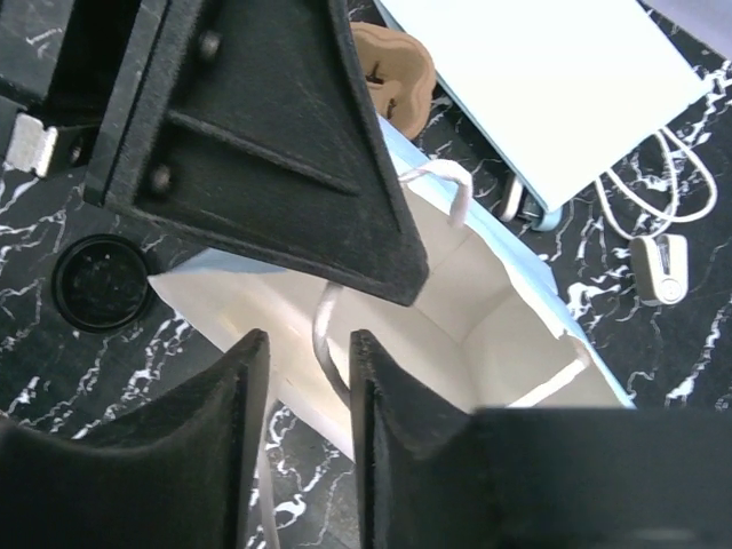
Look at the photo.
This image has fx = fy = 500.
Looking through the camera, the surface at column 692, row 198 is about 50 cm away.
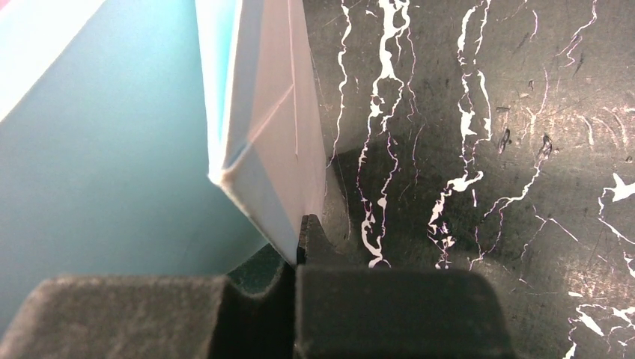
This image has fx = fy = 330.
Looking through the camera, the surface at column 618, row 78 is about 17 cm away.
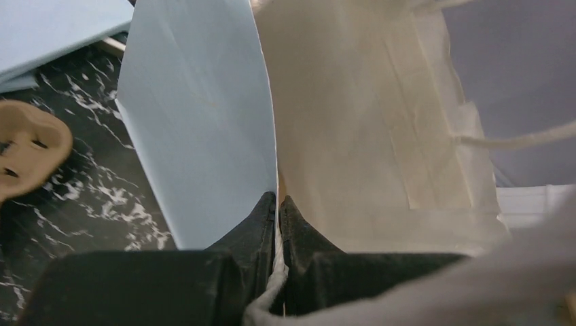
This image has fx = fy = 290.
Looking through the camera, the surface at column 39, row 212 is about 36 cm away.
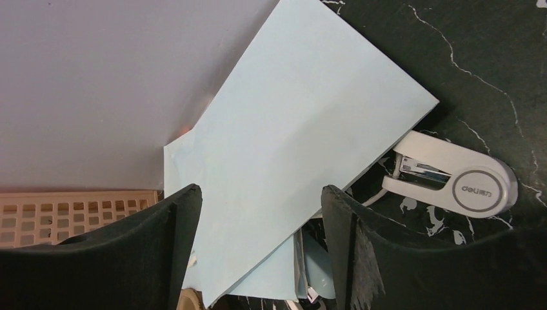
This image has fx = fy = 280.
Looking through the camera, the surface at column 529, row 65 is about 15 cm away.
